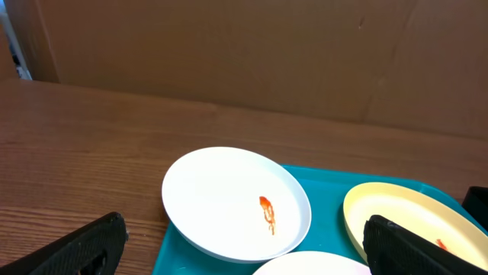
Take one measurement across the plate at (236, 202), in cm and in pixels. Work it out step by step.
Real size ≈ 17.9 cm
Opposite edges: (164, 205), (309, 205)
Apparent size = 309 - 164 = 145 px
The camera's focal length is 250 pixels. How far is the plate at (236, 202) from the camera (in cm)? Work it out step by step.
Distance = focal length * real size / apparent size = 250 * 17.9 / 145 = 30.9 cm
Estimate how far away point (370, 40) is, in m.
0.536
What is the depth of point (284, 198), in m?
0.338
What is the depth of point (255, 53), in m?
0.555
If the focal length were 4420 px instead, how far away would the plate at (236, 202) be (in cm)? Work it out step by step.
Distance = focal length * real size / apparent size = 4420 * 17.9 / 145 = 545.6 cm
